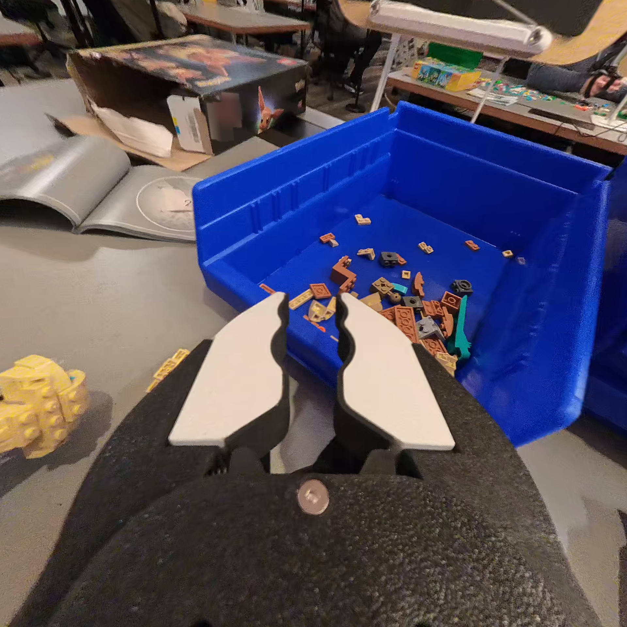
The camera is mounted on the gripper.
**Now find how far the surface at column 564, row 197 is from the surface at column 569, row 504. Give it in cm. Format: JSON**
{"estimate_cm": 26.5}

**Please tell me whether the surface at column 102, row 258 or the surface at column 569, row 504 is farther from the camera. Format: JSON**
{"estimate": "surface at column 102, row 258"}

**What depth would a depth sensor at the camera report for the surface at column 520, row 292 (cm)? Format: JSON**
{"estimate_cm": 20.8}

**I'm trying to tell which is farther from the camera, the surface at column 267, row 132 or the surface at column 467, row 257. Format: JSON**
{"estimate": "surface at column 267, row 132"}

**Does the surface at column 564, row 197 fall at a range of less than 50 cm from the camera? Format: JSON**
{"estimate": true}

